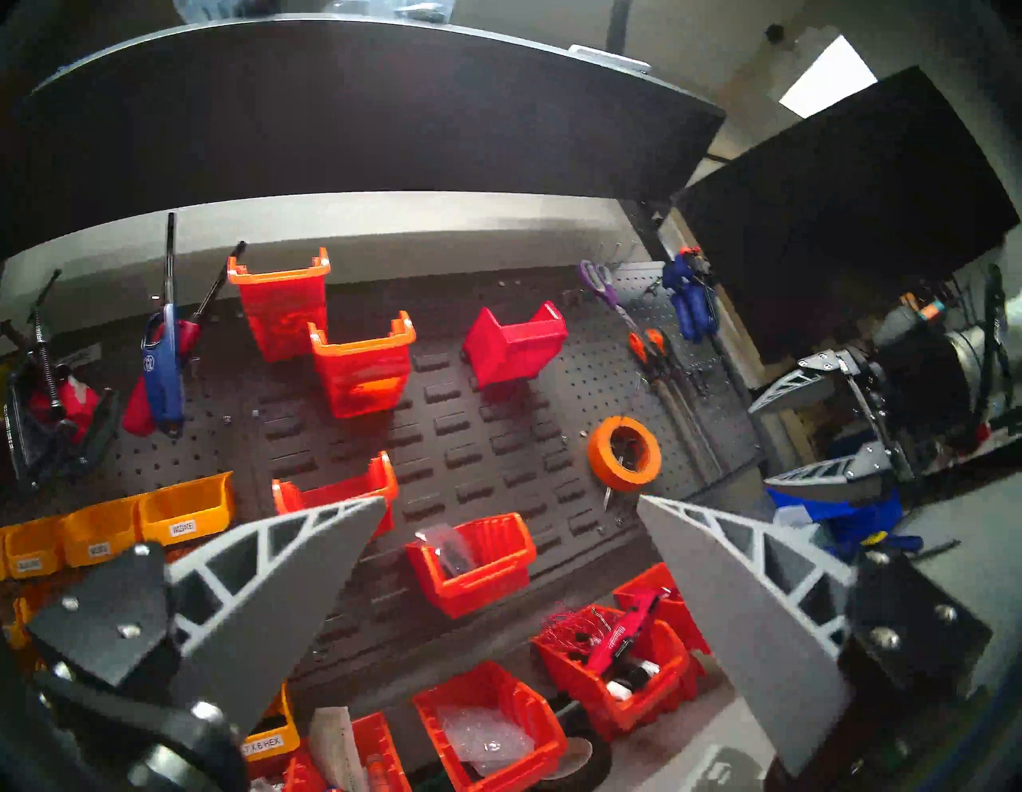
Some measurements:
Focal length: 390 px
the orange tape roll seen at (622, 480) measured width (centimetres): 12
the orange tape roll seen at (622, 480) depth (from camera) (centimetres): 58
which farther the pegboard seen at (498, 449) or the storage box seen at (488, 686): pegboard
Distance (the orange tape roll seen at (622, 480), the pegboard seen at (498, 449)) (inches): 8
